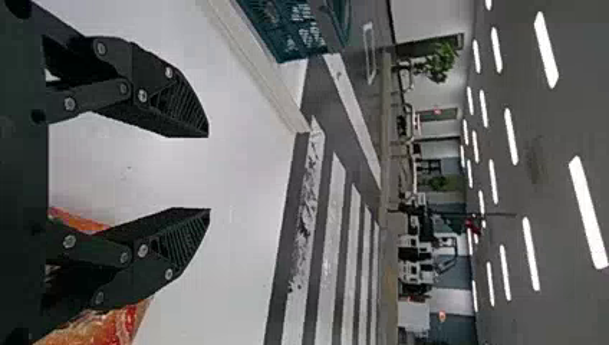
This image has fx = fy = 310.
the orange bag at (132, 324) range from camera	29 centimeters
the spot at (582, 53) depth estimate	367 centimeters
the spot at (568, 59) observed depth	400 centimeters
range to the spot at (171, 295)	39 centimeters
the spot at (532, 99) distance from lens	530 centimeters
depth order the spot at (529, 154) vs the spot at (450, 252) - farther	the spot at (450, 252)
